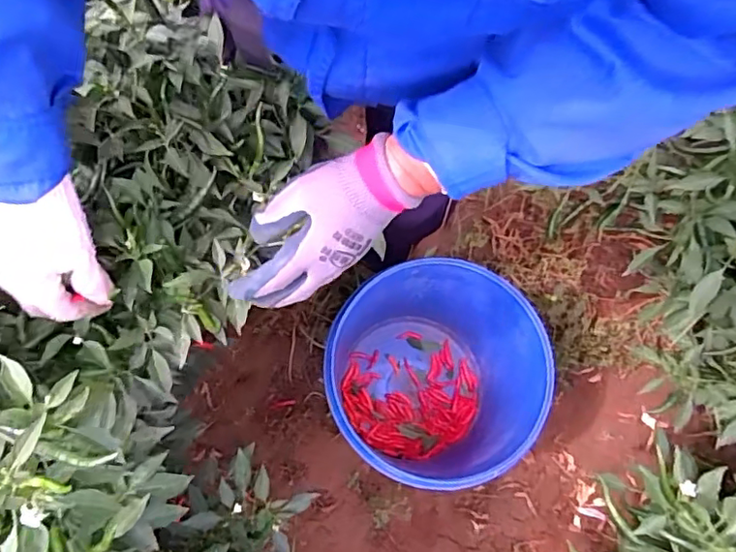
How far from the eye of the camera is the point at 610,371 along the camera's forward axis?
1.135 metres

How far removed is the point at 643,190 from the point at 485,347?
1.536 ft

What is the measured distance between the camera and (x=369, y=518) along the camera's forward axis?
110.1cm

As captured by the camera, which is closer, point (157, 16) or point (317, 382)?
point (157, 16)

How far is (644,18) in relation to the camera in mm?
320

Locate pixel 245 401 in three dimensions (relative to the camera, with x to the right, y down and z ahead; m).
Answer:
(-0.230, 0.235, 1.099)

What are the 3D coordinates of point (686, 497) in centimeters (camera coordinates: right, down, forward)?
(29.6, 20.7, 56.7)

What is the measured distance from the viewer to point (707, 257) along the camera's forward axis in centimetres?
67.2

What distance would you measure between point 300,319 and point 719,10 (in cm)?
95.3

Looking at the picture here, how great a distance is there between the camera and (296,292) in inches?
18.48

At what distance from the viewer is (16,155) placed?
40.8 centimetres

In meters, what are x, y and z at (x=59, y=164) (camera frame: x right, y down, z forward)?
(-0.230, -0.084, 0.431)

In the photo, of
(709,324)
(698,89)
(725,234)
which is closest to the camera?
(698,89)

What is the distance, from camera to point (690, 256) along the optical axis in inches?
27.15

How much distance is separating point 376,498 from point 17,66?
0.905 m

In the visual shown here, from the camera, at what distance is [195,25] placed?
1.894 feet

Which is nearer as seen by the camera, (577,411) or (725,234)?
(725,234)

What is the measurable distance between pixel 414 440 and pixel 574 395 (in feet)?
1.042

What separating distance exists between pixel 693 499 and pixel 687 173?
1.078 feet

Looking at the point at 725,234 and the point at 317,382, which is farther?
the point at 317,382

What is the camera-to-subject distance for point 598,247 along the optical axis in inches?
44.19

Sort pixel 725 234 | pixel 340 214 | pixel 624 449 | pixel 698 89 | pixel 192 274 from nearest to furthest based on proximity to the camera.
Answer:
1. pixel 698 89
2. pixel 340 214
3. pixel 192 274
4. pixel 725 234
5. pixel 624 449

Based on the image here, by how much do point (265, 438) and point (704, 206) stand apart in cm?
81.0
